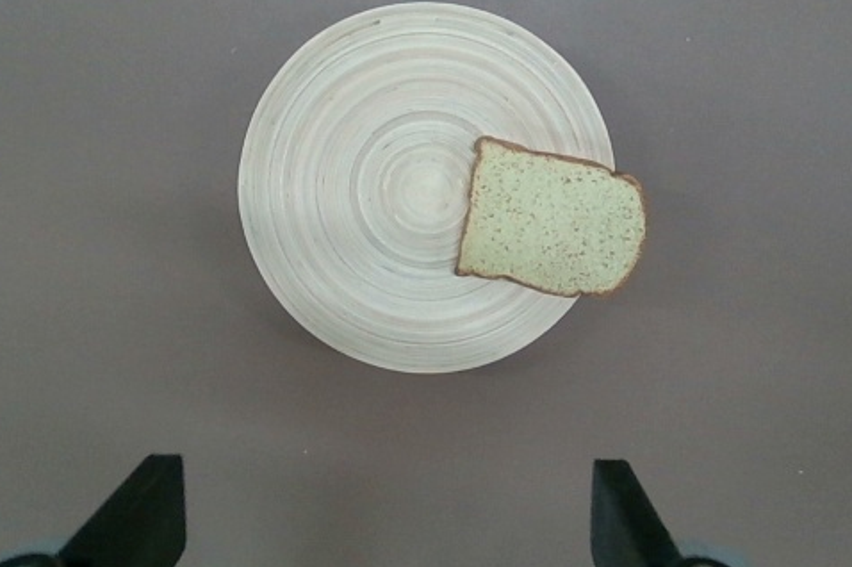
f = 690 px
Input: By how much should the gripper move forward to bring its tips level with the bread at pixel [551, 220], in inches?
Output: 15.1 in
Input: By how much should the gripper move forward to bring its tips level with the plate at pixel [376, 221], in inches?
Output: 16.6 in
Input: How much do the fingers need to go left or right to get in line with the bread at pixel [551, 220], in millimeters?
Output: 101 mm to the right
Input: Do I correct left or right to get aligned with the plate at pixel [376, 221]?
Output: left
